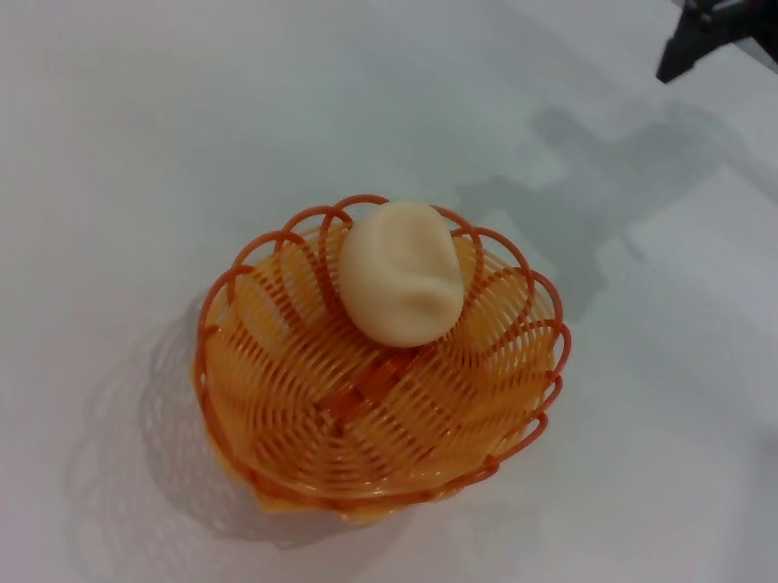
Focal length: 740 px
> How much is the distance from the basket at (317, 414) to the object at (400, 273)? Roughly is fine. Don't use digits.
Seven centimetres
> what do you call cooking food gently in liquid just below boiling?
simmering
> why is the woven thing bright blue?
it's not blue, it's orange with a darker reddish-orange looped rim.
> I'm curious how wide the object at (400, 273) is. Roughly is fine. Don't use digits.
Five centimetres
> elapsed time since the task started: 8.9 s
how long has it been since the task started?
it's been 8.9 seconds since the task started.
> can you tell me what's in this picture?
an orange woven basket holding a pale, rounded, dented item sits on a plain white surface, with a dark object poking in at the top right corner.
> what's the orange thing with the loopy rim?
a woven basket
